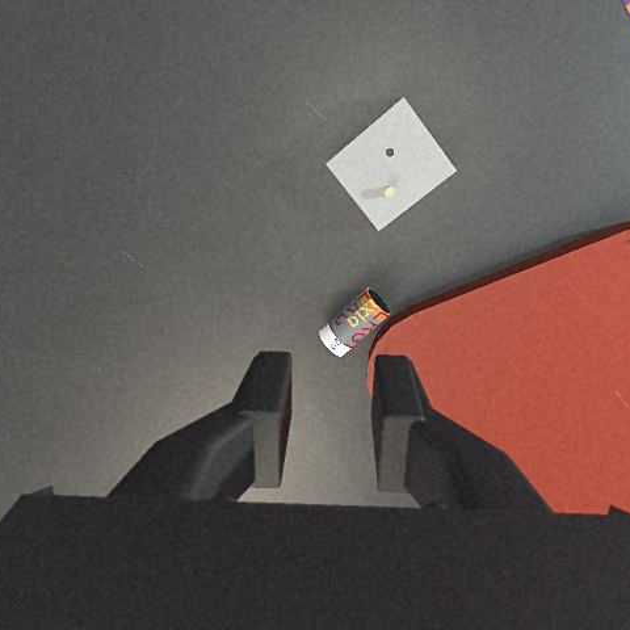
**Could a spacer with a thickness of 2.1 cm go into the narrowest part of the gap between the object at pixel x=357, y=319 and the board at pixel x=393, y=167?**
Yes.

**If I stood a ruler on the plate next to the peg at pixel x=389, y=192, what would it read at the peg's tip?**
About 0.6 cm.

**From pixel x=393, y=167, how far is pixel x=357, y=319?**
About 10.8 cm.

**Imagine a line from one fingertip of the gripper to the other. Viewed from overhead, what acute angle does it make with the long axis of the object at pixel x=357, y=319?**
About 46 deg.

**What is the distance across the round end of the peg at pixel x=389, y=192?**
About 0.6 cm.

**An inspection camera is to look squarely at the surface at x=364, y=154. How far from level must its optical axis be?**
About 90 deg.

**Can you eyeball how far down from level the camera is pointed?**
About 68 deg.

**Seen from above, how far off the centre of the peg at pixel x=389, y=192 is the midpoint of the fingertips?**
About 3.4 cm.

